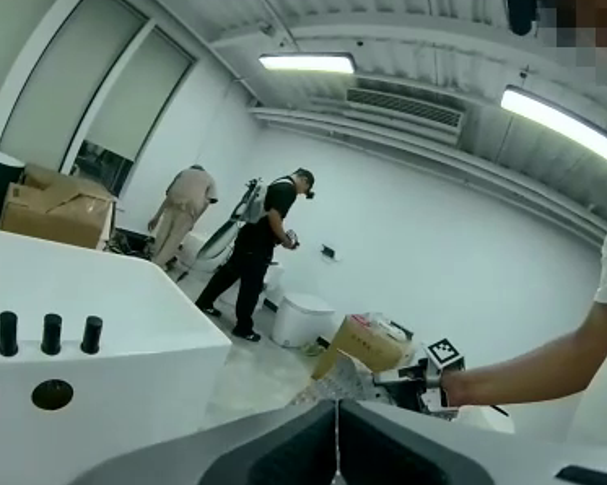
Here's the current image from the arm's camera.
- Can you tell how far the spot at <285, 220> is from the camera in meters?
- 3.55m
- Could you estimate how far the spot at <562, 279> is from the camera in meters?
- 1.80m
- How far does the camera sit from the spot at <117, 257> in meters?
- 1.09m
